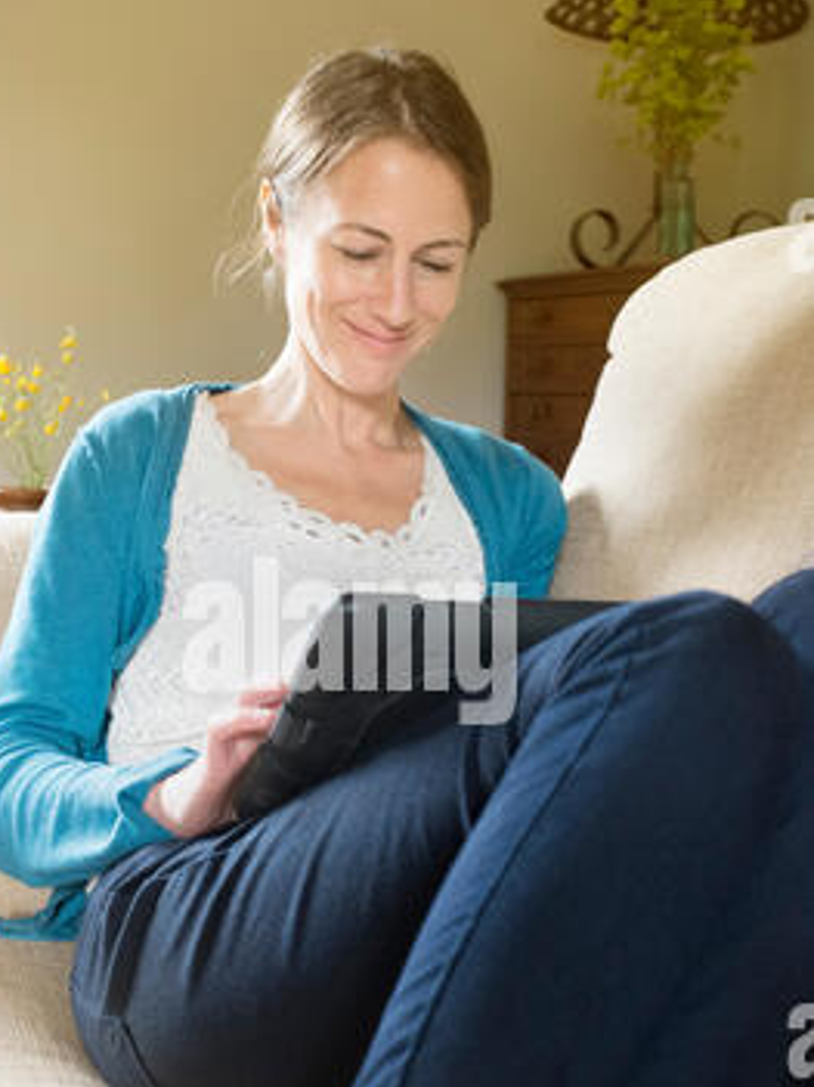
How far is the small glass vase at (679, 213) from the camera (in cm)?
326.4
